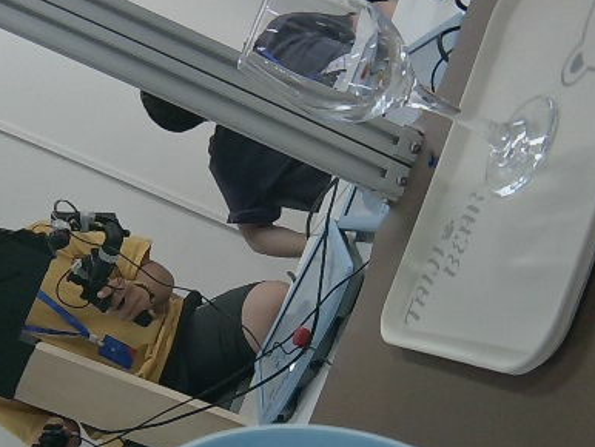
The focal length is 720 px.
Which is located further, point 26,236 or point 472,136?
point 26,236

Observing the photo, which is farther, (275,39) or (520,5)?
(520,5)

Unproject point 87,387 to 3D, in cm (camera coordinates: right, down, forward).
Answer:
(-35.5, 27.7, 117.4)

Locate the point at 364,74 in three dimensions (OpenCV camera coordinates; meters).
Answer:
(0.040, -0.090, 0.450)

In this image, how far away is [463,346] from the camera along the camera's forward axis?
454mm

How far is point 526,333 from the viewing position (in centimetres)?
40.2

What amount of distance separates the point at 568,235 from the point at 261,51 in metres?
0.207

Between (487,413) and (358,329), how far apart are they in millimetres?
239

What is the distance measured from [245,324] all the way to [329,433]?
3.996ft

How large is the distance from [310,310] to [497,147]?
0.594 meters

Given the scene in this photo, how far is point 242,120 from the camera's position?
2.097 ft

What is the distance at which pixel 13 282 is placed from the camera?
1149 mm

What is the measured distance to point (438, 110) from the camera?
482mm

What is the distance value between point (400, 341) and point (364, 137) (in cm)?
21.5

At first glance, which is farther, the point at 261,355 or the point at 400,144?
the point at 261,355

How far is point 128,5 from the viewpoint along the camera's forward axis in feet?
2.019

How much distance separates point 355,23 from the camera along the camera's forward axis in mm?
443

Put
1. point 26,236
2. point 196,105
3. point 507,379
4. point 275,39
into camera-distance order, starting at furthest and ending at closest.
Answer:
point 26,236 → point 196,105 → point 275,39 → point 507,379

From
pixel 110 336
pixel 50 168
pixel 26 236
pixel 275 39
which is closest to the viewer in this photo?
pixel 275 39

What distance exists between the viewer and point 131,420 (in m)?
1.190

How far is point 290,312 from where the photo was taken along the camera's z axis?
1.164 m

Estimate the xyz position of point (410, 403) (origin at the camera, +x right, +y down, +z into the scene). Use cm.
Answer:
(7.9, 12.5, 49.7)

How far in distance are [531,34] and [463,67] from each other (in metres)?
0.114
